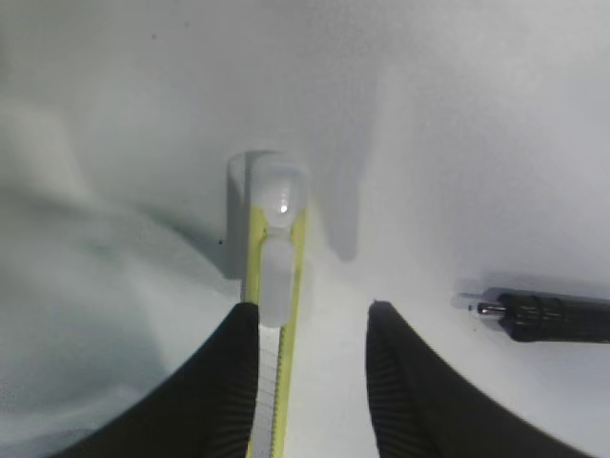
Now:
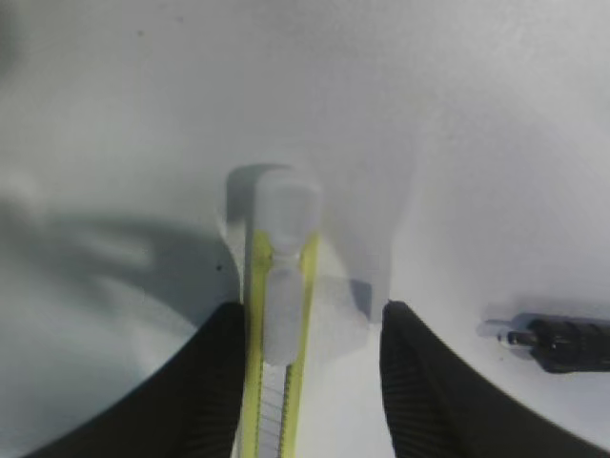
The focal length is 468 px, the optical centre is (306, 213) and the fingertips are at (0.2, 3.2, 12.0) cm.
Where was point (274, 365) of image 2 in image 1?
[271, 328]
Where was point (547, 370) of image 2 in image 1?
[515, 339]
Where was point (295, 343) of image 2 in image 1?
[287, 307]
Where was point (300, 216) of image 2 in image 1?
[291, 196]
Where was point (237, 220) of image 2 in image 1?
[236, 200]
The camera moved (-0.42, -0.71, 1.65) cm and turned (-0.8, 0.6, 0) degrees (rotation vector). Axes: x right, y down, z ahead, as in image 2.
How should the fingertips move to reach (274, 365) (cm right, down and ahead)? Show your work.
Same point in image 1: (271, 328)
Lens distortion: small
Corrected for the turn = (271, 328) rotated by (0.8, -0.6, 0) degrees = (266, 321)
Shift in y = 321 - 365 = -44 px
Pixels from centre = 321 - 213 = 108 px
Depth = (focal length * move down - pixels from centre * move ahead) / shift = (468 * (-0.71) - 108 * 1.65) / (-44) = (-332.28 - 178.2) / (-44) = -510.48 / (-44) = 11.6 cm
Right of the camera = (x - centre x) * depth / focal length = (274 - 306) * 11.6 / 468 = -0.8 cm
Down from the camera = (y - centre y) * depth / focal length = (365 - 213) * 11.6 / 468 = 3.8 cm
Offset = (right, down, depth) - fingertips = (-0.8, 3.8, 11.6) - (0.2, 3.2, 12.0) = (-1.0, 0.6, -0.4) cm
Between the fingers? yes
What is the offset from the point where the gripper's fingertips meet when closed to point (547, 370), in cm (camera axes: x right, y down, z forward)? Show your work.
Same point in image 1: (515, 339)
Lens distortion: small
Corrected for the turn = (515, 339) rotated by (0.8, -0.6, 0) degrees = (508, 331)
Shift in x = 508 - 547 = -39 px
Pixels from centre = 508 - 306 = 202 px
Depth = (focal length * move right - pixels from centre * move ahead) / shift = (468 * (-0.42) - 202 * 1.65) / (-39) = (-196.56 - 333.3) / (-39) = -529.86 / (-39) = 13.6 cm
Right of the camera = (x - centre x) * depth / focal length = (547 - 306) * 13.6 / 468 = 7.0 cm
Down from the camera = (y - centre y) * depth / focal length = (370 - 213) * 13.6 / 468 = 4.6 cm
Offset = (right, down, depth) - fingertips = (7.0, 4.6, 13.6) - (0.2, 3.2, 12.0) = (6.8, 1.4, 1.6) cm
Between the fingers? no
